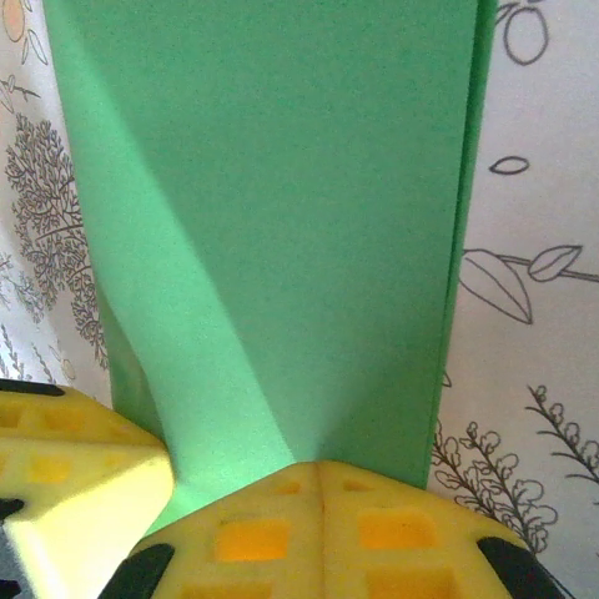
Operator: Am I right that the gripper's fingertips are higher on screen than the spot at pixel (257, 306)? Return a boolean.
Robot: false
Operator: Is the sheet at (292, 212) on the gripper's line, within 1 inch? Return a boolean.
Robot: false
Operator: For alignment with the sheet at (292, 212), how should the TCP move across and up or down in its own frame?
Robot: 0.2 inches to the left, 2.0 inches up
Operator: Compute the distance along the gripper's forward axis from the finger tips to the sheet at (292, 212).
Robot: 0.3 inches
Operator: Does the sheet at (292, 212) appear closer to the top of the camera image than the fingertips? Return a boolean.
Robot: true
